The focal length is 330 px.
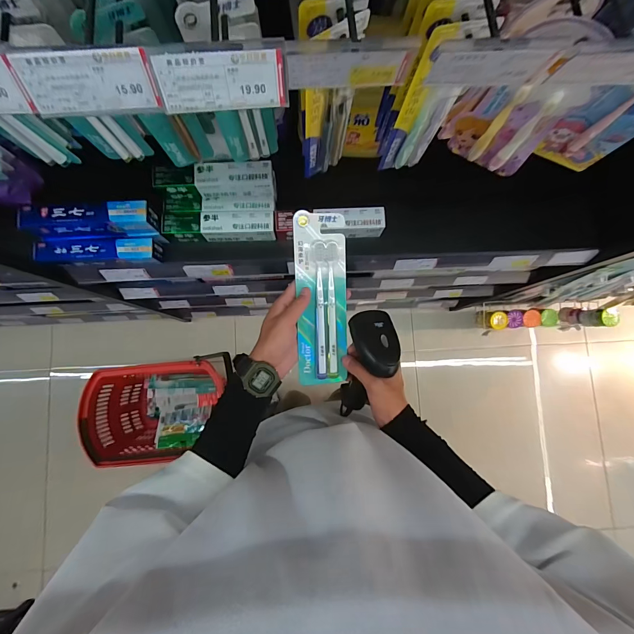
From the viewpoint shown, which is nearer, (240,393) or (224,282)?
(240,393)

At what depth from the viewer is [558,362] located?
1608mm

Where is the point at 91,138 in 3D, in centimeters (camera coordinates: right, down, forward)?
(-30.8, -24.4, 45.5)

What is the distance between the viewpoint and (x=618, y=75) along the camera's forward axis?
0.945 ft

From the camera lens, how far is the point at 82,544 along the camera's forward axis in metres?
0.308

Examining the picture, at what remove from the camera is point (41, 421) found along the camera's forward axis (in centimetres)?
137.4

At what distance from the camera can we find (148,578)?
24.8 centimetres

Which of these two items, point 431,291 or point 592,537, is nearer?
point 592,537

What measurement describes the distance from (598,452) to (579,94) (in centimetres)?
166.2

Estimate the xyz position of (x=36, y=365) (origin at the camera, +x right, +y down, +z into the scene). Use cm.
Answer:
(-118.1, 20.2, 140.2)

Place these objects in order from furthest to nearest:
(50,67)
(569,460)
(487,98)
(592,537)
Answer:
1. (569,460)
2. (487,98)
3. (592,537)
4. (50,67)

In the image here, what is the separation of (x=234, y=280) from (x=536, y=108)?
0.703 m

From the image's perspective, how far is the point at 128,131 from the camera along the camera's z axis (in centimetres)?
45.5

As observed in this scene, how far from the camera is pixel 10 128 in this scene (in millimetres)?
414

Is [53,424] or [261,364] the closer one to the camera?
[261,364]

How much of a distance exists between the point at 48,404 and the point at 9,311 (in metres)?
0.484

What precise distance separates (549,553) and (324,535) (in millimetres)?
270

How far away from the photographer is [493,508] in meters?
0.387

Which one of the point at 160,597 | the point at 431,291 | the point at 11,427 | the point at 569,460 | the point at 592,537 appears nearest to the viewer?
the point at 160,597

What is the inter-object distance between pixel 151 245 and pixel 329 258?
16.55 inches

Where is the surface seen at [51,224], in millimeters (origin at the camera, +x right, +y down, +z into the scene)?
(-496, -173, 623)

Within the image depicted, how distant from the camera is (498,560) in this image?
0.236m

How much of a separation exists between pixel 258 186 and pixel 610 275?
888mm
